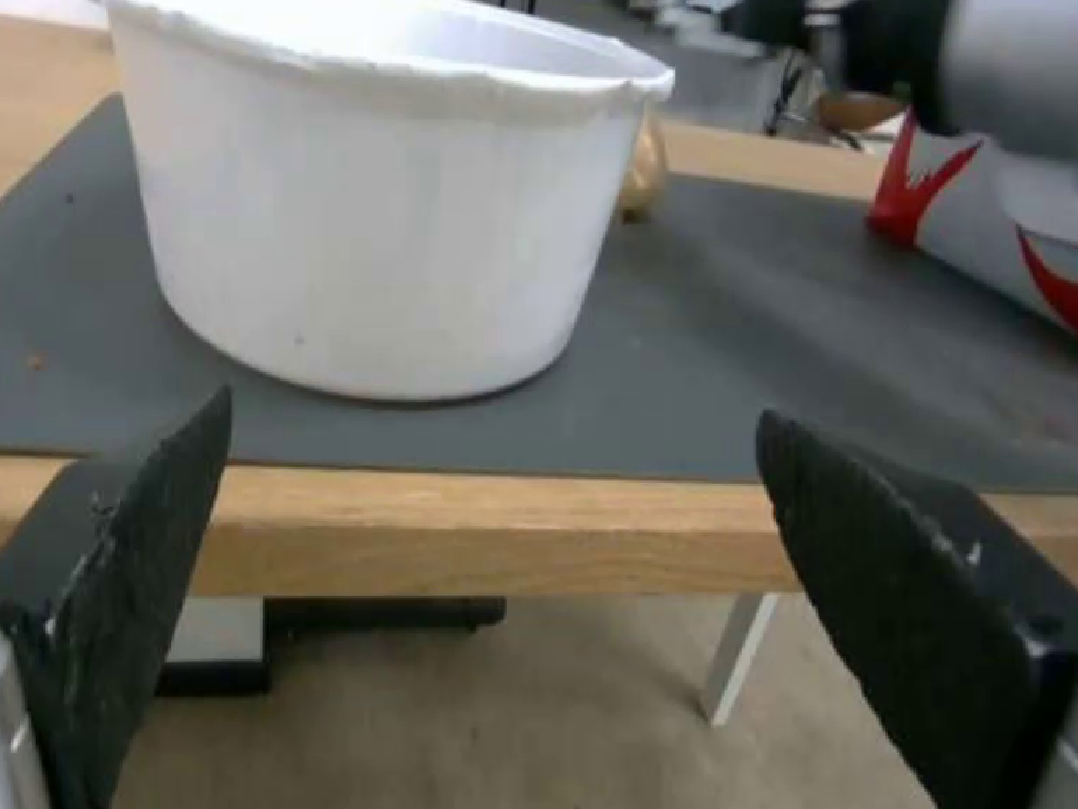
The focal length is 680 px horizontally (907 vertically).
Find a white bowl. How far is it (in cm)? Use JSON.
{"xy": [381, 167], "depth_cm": 21.2}
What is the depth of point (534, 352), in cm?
28.1
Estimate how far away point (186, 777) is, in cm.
101.5
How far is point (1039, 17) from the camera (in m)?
0.272
